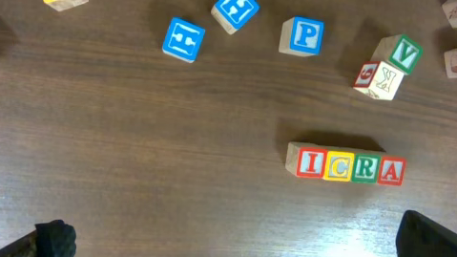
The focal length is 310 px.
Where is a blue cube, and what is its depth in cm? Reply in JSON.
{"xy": [184, 33], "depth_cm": 27.0}
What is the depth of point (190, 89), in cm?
30.7
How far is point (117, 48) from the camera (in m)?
0.29
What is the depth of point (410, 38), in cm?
33.9
